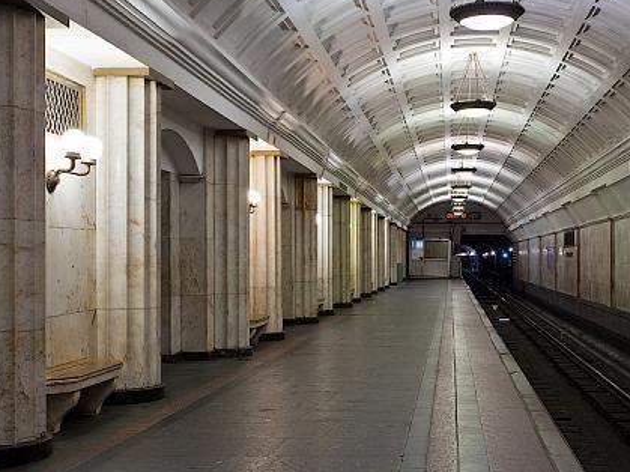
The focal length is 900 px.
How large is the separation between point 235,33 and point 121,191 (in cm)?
299

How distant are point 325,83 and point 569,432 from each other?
23.0 feet

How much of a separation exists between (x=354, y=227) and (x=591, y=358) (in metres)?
8.19

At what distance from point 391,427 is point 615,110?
11.2m

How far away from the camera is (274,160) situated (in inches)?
584

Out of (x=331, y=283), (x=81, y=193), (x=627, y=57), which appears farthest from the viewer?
(x=331, y=283)

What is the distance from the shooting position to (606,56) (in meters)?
14.2

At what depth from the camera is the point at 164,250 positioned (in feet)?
39.9

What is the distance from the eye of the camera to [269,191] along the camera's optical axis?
1463cm

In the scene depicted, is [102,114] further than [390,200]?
No

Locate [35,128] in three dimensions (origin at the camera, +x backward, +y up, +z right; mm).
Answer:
(-6150, 723, -1881)

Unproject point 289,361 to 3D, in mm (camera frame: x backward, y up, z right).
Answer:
(-11776, -1638, -333)

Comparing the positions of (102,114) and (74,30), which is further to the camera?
(102,114)

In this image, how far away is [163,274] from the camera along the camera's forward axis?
12.2m

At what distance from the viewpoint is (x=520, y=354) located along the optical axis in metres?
22.2

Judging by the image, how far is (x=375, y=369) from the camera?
10844 mm

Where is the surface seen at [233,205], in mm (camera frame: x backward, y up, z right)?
(-12198, 413, -1091)

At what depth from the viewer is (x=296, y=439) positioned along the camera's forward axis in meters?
6.61

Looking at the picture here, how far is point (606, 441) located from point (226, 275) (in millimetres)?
5357

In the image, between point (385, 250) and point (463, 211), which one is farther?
point (463, 211)

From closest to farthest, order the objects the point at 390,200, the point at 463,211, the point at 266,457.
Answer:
the point at 266,457 → the point at 390,200 → the point at 463,211

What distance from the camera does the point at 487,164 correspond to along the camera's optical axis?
111 feet

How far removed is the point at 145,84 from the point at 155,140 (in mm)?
533
